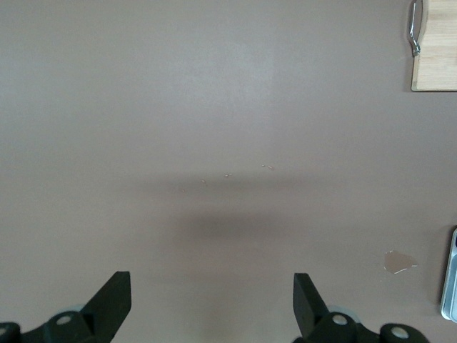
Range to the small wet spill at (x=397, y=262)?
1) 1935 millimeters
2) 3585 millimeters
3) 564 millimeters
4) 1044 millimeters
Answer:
3
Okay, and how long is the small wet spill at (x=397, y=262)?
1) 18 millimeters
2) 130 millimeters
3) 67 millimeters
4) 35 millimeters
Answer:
3
